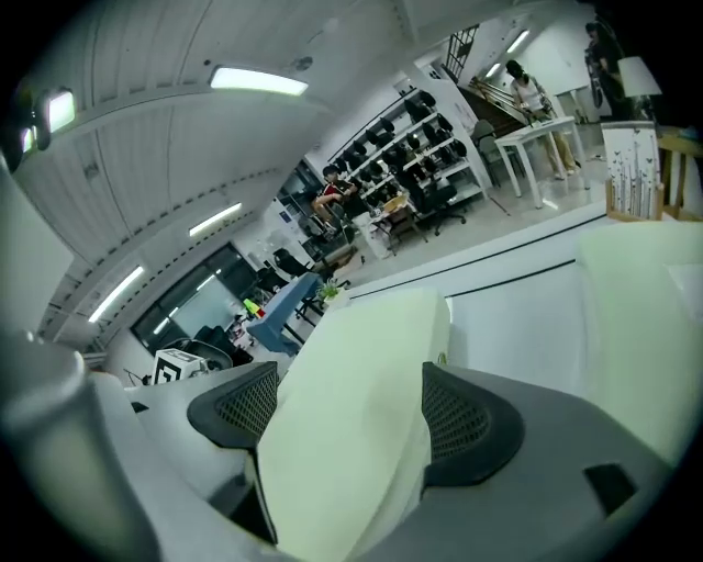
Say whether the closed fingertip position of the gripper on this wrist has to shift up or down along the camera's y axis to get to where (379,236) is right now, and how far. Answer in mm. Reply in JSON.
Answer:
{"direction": "up", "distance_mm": 738}

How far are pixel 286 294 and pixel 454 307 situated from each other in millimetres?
1480

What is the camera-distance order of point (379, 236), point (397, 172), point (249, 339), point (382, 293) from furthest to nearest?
point (249, 339), point (379, 236), point (397, 172), point (382, 293)

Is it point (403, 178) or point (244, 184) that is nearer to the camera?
point (403, 178)

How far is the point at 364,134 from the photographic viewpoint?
6.762 feet

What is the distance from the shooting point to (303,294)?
1576 millimetres

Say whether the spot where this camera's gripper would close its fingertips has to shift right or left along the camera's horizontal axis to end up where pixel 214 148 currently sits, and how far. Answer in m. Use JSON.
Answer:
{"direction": "left", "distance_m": 1.808}

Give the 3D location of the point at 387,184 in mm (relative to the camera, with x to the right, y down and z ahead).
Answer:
(631, -1576, 2442)

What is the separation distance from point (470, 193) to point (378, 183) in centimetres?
146.1

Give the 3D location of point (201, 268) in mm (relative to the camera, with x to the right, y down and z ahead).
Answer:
(-3852, -361, 3545)

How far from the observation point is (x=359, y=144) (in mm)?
2156

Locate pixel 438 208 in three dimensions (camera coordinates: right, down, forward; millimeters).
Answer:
(1288, -1056, 2089)

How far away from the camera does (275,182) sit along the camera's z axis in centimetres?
371.9

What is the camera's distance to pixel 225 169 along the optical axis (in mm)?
2088

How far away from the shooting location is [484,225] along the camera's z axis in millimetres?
1525

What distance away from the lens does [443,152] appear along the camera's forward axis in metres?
1.80

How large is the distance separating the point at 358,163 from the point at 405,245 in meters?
1.59

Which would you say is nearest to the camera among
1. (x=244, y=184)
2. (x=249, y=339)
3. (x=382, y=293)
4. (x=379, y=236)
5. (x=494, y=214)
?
(x=382, y=293)

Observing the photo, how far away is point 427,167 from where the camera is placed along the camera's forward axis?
2.04 m

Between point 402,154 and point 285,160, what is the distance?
272.1 cm

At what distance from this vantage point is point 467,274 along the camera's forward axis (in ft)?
0.83

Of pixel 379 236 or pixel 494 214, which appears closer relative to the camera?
pixel 494 214

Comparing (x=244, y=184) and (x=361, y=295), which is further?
(x=244, y=184)

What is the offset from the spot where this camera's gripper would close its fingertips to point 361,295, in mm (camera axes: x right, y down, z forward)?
(44, -15, 344)

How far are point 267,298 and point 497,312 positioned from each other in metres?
4.90

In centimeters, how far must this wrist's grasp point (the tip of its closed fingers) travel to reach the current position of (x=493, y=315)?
20.8

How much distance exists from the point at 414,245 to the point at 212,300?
477.8 centimetres
